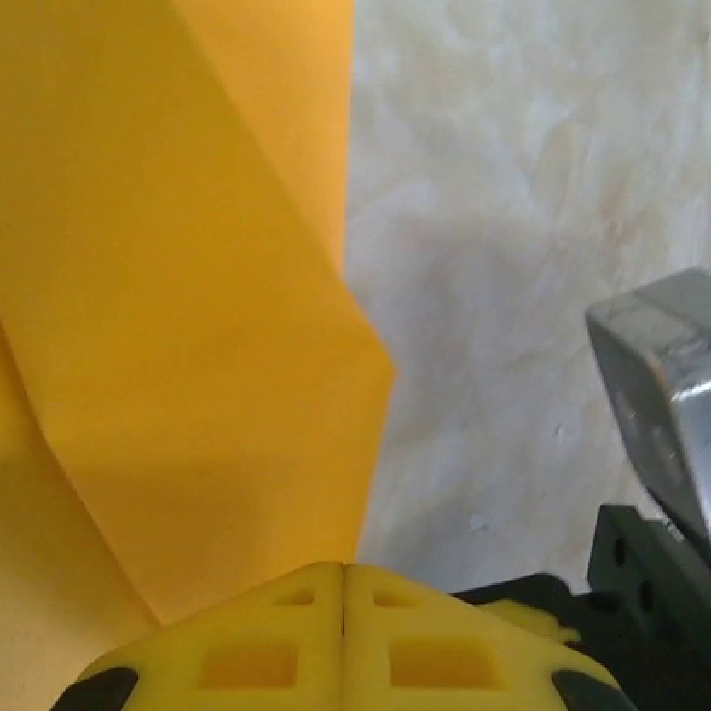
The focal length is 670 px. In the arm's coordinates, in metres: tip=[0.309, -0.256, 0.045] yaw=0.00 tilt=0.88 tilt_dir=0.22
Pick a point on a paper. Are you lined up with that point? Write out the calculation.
Paper: pixel (142, 340)
Spot straight below the gripper: (227, 535)
Error right in the image ≈ -0.013 m
Error up in the image ≈ 0.035 m
Image right, in the arm's axes = (cos(yaw), sin(yaw)) = (cos(0.00), sin(0.00)) = (1.000, 0.000)
Image up, in the arm's axes = (-sin(yaw), cos(yaw)) = (0.000, 1.000)
Move = error right × image right + error up × image up = -0.013 × (1.000, 0.000) + 0.035 × (0.000, 1.000) = (-0.013, 0.035) m
Target = tip + move = (0.309, -0.256) + (-0.013, 0.035) = (0.296, -0.221) m
Length of the move = √((-0.013)² + 0.035²) = 0.037 m
Lined up (within 0.02 m)? 0.037 ≥ 0.02, so no
